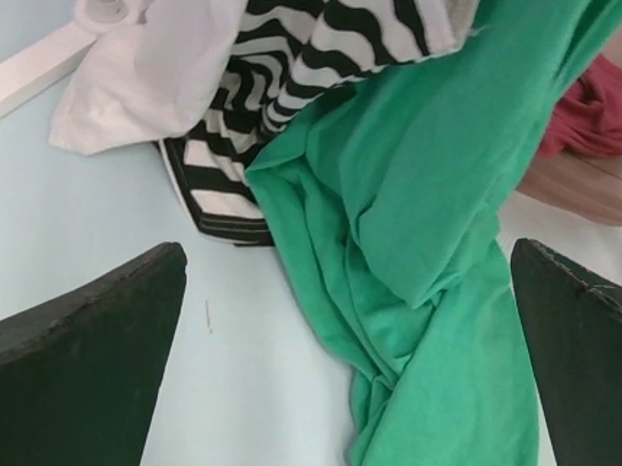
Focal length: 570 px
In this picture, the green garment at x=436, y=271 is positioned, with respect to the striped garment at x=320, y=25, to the right.
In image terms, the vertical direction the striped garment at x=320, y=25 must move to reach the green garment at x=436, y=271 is down.
